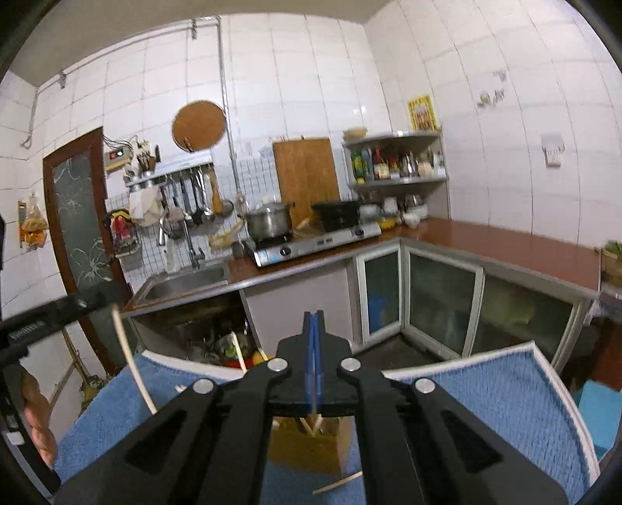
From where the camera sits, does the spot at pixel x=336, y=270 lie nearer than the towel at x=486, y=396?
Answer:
No.
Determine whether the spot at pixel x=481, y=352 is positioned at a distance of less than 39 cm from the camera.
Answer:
No.
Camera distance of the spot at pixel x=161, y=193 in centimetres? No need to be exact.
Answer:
Looking through the camera, the spot at pixel x=161, y=193 is about 125 cm away.
